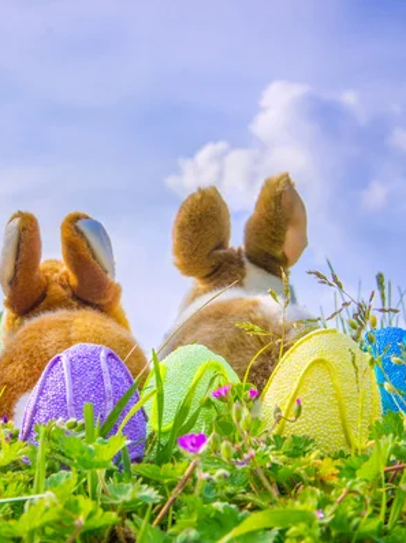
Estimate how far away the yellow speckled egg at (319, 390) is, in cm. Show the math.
Endpoints: (326, 328), (326, 452)
Physical size ≈ 4.5 cm
Apparent size = 452 − 328 = 124 px
Focal length ≈ 1280 px
Distance from the camera = focal length × physical size ÷ apparent size = 1280 × 4.5 ÷ 124 = 46.5 cm
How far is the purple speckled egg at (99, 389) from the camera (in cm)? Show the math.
Endpoints: (19, 429), (146, 429)
Physical size ≈ 4.6 cm
Apparent size = 146 − 19 = 127 px
Distance from the camera = focal length × physical size ÷ apparent size = 1280 × 4.6 ÷ 127 = 46.4 cm
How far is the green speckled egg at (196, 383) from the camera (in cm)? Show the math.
Endpoints: (146, 383), (238, 383)
Physical size ≈ 3.5 cm
Apparent size = 238 − 146 = 92 px
Distance from the camera = focal length × physical size ÷ apparent size = 1280 × 3.5 ÷ 92 = 48.7 cm
